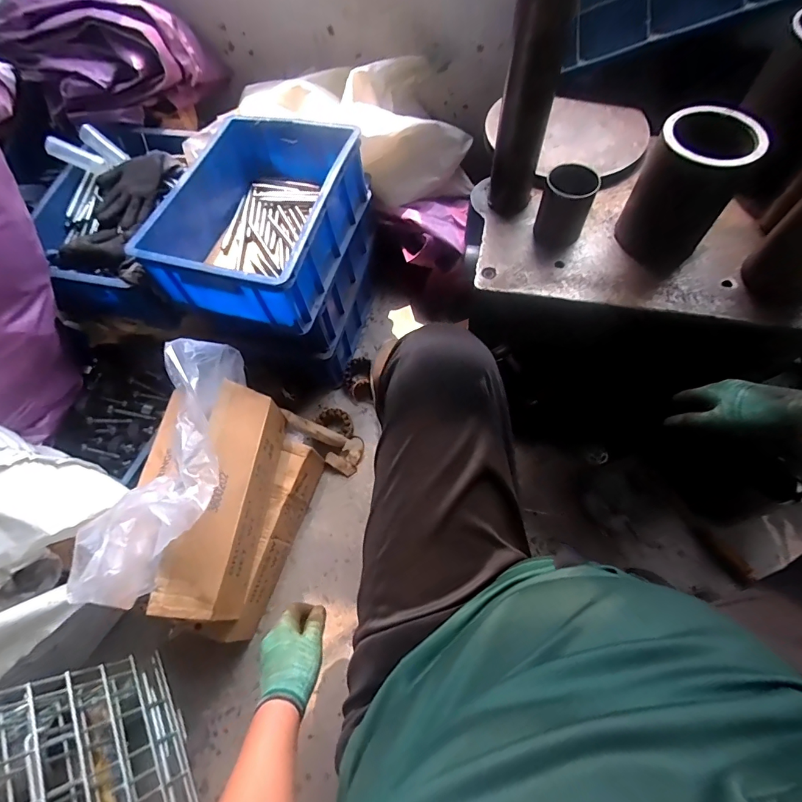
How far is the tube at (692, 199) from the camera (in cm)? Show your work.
Edge pixels: (739, 110), (631, 258)
Actual size ≈ 23.9 cm
Apparent size = √((739 - 631)² + (258 - 110)²) = 183 px
Focal length ≈ 430 px
Distance from the camera = focal length × actual size / apparent size = 430 × 23.9 / 183 = 56.2 cm
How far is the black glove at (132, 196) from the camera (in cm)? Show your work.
Edge pixels: (94, 212), (180, 167)
Actual size ≈ 20.0 cm
Apparent size = √((180 - 94)² + (212 - 167)²) = 97 px
Distance from the camera = focal length × actual size / apparent size = 430 × 20.0 / 97 = 88.7 cm
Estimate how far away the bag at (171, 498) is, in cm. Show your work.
Edge pixels: (225, 345), (103, 606)
Actual size ≈ 41.7 cm
Apparent size = √((225 - 103)² + (606 - 345)²) = 288 px
Distance from the camera = focal length × actual size / apparent size = 430 × 41.7 / 288 = 62.3 cm
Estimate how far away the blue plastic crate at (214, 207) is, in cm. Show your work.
Edge pixels: (303, 121), (209, 313)
Actual size ≈ 41.0 cm
Apparent size = √((303 - 209)² + (313 - 121)²) = 214 px
Distance from the camera = focal length × actual size / apparent size = 430 × 41.0 / 214 = 82.4 cm
